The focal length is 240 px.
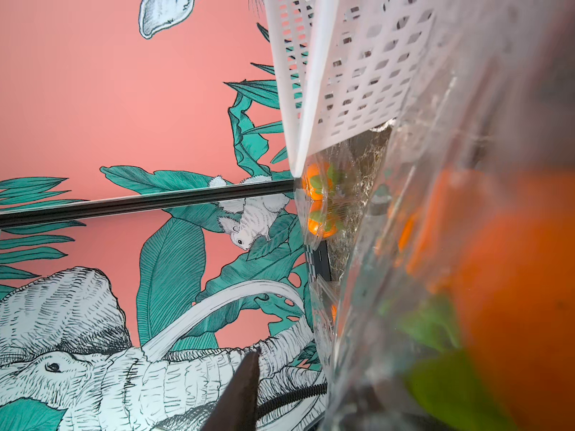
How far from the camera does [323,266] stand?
0.563 metres

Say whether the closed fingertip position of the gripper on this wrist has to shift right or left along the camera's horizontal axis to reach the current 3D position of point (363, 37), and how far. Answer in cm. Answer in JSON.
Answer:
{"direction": "right", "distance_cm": 3.0}

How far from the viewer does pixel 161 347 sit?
2.156 feet

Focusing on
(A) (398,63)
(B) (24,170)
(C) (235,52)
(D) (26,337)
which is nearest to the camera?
(A) (398,63)

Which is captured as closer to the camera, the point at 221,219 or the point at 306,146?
the point at 306,146

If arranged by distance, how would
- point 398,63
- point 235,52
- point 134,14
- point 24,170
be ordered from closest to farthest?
point 398,63
point 134,14
point 235,52
point 24,170

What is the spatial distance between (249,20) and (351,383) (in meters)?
0.439

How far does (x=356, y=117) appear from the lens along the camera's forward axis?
0.558 ft

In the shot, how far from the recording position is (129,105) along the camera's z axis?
478 millimetres

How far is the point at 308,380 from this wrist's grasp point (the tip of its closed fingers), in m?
0.655

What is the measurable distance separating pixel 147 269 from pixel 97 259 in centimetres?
15.1

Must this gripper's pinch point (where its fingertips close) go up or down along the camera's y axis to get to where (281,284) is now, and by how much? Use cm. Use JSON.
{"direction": "down", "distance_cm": 14.0}

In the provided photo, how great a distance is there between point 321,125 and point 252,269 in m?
0.623

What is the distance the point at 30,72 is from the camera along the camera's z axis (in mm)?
405

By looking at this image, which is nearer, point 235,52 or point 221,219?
point 235,52

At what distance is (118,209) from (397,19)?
881mm

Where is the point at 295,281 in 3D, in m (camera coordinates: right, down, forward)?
(0.027, 0.187, 0.722)

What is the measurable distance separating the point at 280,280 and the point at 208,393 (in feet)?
1.067

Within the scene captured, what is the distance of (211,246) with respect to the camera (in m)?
0.752

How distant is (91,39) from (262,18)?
25.2cm

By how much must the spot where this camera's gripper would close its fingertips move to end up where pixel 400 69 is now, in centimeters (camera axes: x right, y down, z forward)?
(6.3, -13.3, 4.8)

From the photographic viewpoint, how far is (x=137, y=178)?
688 mm

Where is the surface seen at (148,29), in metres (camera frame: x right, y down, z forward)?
(-0.201, -0.251, 0.365)

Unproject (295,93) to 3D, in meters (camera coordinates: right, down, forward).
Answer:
(0.008, -0.112, 0.241)

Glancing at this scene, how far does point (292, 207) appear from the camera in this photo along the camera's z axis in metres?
0.804

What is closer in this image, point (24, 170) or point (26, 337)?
point (24, 170)

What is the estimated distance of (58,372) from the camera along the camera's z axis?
63.3 centimetres
